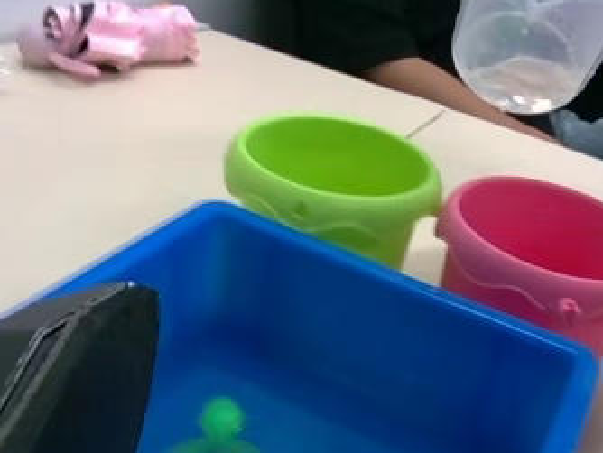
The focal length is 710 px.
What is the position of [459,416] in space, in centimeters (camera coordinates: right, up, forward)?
(7.1, -8.6, 31.3)

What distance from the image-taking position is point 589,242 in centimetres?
38.5

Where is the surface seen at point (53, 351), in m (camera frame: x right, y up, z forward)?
(-0.025, -0.013, 0.073)

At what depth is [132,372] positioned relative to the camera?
0.293ft

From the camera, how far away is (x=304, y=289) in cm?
33.8

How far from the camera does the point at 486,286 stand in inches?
12.59

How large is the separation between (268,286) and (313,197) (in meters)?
0.048

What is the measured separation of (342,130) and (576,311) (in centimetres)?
19.0

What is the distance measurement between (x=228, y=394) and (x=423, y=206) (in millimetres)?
135

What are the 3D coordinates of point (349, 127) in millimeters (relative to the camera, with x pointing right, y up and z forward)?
(29, 60, 435)

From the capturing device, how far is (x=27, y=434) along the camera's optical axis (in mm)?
63

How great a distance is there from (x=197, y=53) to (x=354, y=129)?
403mm

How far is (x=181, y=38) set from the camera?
2.504ft

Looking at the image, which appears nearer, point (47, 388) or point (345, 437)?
point (47, 388)

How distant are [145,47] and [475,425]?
1.811ft

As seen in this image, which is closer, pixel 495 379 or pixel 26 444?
pixel 26 444

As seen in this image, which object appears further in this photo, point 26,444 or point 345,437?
point 345,437

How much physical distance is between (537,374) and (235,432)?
5.19 inches

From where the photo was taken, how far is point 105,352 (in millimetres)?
79

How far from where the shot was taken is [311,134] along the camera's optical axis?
43.2 centimetres

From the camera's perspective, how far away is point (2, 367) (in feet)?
0.231
